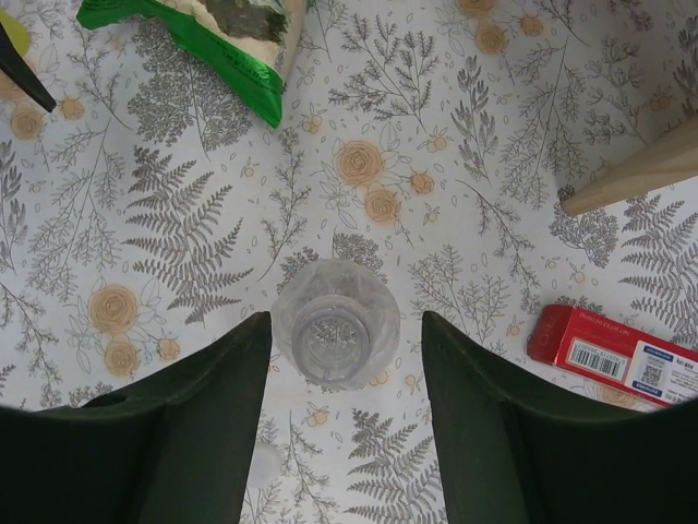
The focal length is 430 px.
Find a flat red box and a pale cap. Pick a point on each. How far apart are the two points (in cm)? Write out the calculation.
Flat red box: at (616, 354), depth: about 31.6 cm
Pale cap: at (264, 462), depth: about 34.5 cm
Gap across the image: about 28.4 cm
Depth gap = 34.5 - 31.6 = 2.9 cm
Total distance = sqrt(gap across the image^2 + depth gap^2) = sqrt(28.4^2 + 2.9^2) = 28.5 cm
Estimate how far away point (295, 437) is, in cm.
34.8
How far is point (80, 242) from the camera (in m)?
0.354
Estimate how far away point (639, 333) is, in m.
0.318
